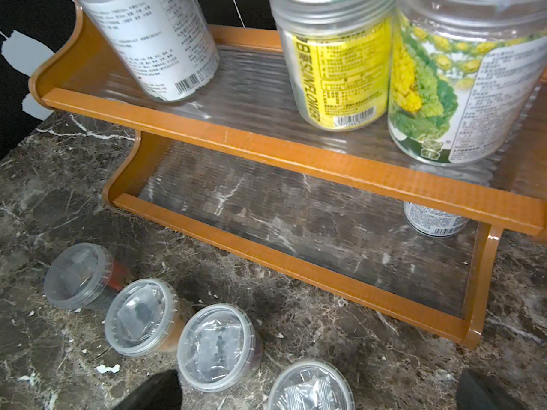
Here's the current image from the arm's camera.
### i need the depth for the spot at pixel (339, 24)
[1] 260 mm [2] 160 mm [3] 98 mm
[2]

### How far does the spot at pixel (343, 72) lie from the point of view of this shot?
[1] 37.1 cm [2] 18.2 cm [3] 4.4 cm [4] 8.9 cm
[2]

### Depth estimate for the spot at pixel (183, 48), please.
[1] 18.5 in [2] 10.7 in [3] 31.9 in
[2]

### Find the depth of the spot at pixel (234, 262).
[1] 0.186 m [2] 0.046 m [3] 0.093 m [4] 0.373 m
[4]

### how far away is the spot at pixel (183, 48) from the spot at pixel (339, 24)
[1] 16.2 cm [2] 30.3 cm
[1]

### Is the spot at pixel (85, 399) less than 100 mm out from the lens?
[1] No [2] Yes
[1]

